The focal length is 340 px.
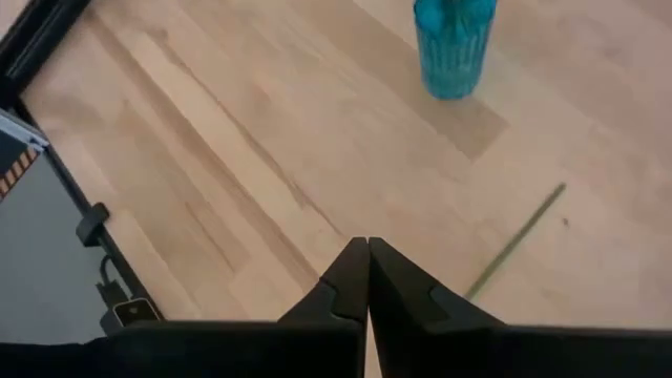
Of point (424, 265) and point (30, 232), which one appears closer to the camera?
point (424, 265)

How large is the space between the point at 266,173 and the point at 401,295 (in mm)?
334

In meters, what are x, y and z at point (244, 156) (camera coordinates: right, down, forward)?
(-0.110, -0.040, 0.397)

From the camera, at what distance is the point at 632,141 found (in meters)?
0.288

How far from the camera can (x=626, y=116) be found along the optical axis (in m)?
0.291

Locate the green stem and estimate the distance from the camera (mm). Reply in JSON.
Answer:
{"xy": [515, 242], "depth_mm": 306}

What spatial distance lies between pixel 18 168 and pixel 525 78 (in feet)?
2.267

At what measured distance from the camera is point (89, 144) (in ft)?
1.549

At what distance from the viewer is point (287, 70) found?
0.392 meters

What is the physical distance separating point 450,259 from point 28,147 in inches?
24.12

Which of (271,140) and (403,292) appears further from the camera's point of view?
(271,140)

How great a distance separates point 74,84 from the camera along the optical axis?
1.619ft

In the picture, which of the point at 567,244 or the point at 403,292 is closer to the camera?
the point at 403,292

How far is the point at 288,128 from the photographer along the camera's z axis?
1.260 feet

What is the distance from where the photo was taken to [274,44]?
400 millimetres

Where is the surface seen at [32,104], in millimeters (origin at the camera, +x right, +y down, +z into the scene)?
(-469, -133, 516)

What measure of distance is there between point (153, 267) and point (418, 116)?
0.361 metres

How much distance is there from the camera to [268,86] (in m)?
0.397
